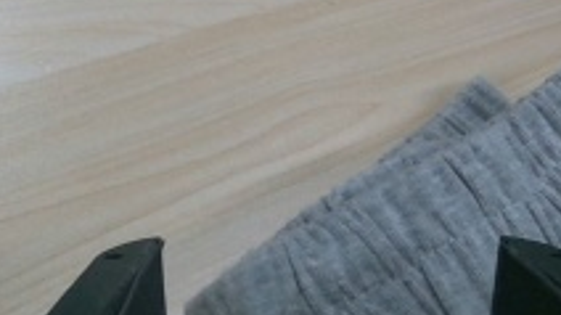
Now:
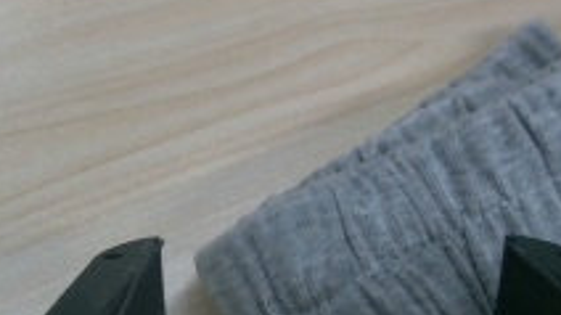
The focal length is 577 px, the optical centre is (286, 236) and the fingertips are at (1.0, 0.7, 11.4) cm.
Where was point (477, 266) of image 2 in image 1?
[438, 294]
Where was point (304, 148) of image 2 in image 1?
[278, 207]
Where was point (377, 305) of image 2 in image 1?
out of view
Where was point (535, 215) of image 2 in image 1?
[479, 249]
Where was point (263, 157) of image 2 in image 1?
[242, 217]
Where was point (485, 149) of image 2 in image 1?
[429, 195]
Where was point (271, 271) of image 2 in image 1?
out of view
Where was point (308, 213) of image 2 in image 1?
[265, 270]
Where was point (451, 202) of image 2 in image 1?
[406, 241]
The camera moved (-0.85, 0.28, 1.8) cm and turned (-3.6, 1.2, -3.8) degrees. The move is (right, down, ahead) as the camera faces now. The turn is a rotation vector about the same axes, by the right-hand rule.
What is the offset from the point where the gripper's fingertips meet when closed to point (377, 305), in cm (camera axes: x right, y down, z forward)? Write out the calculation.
In image 1: out of view, so can't triangulate
Estimated depth ≈ 10.5 cm
Right of the camera = (x − centre x) × depth / focal length = (377 − 286) × 10.5 / 577 = 1.7 cm
Down from the camera = (y − centre y) × depth / focal length = (305 − 236) × 10.5 / 577 = 1.3 cm
Offset = (right, down, depth) − fingertips = (1.7, 1.3, 10.5) − (1.0, 0.7, 11.4) = (0.7, 0.6, -0.9) cm
Would the fingertips close on that exact spot? yes
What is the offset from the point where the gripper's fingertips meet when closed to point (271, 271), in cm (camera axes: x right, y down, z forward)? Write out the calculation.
In image 1: out of view, so can't triangulate
Estimated depth ≈ 10.5 cm
Right of the camera = (x − centre x) × depth / focal length = (271 − 286) × 10.5 / 577 = -0.3 cm
Down from the camera = (y − centre y) × depth / focal length = (271 − 236) × 10.5 / 577 = 0.6 cm
Offset = (right, down, depth) − fingertips = (-0.3, 0.6, 10.5) − (1.0, 0.7, 11.4) = (-1.3, -0.1, -0.9) cm
Would the fingertips close on that exact spot? yes
